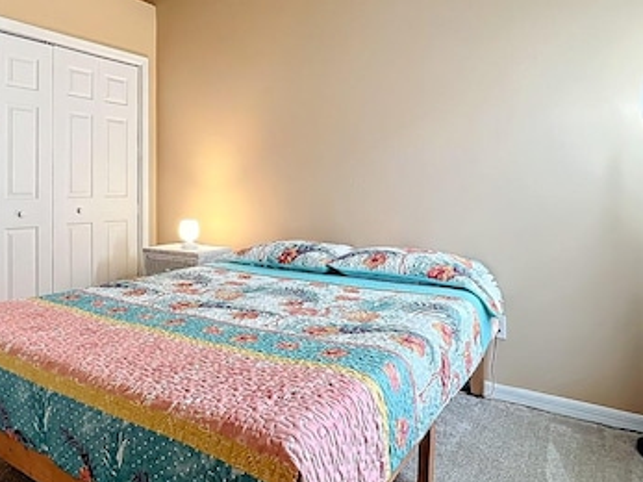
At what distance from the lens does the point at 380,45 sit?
11.0 ft

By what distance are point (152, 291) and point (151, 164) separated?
2.08 m

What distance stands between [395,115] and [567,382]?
1.68 m

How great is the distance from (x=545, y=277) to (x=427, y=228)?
64cm

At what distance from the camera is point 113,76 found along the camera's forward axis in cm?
377

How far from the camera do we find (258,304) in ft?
7.32

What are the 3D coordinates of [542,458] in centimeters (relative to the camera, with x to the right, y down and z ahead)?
(88, 89, 255)

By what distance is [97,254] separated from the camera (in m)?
3.81

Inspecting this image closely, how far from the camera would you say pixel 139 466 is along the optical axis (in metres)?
1.24

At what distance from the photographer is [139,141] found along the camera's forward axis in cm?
406

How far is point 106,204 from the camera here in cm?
384

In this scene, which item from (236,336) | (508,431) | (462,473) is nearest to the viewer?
(236,336)

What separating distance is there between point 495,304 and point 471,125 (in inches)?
40.2

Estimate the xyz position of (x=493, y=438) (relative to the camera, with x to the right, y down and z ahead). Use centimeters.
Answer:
(74, 87, 271)

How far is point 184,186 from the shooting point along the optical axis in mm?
4067

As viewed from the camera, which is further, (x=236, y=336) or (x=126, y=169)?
(x=126, y=169)

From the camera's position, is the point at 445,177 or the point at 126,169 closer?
the point at 445,177

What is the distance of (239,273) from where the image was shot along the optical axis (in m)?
2.93

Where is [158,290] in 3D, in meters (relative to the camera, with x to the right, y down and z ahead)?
(-0.74, 0.22, 2.39)

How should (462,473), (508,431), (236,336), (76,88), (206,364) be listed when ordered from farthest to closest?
(76,88)
(508,431)
(462,473)
(236,336)
(206,364)

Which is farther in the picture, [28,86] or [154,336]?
[28,86]

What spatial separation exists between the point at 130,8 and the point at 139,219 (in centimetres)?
162

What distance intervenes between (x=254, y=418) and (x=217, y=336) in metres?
0.61
